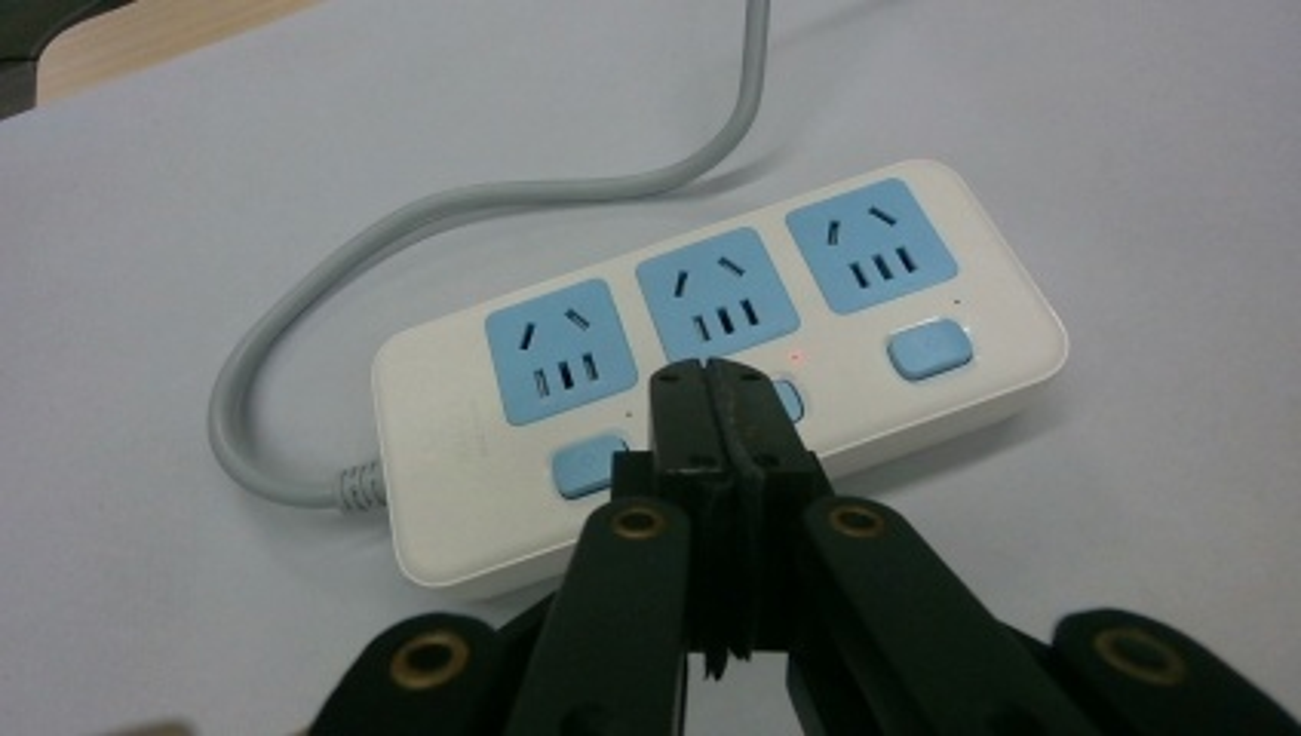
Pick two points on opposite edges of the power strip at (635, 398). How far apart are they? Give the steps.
Real span ≈ 16.3 cm
Edge pixels: (389, 483), (1019, 267)
Span in pixels = √((1019 - 389)² + (483 - 267)²) = 666 px
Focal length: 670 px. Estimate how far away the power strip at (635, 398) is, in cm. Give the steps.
Distance = focal length × real span / span in pixels = 670 × 16.3 / 666 = 16.4 cm
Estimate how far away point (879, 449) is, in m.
0.158
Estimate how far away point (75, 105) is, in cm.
28.5
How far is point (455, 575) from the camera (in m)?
0.150
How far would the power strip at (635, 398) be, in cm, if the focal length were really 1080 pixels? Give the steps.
Distance = focal length × real span / span in pixels = 1080 × 16.3 / 666 = 26.4 cm
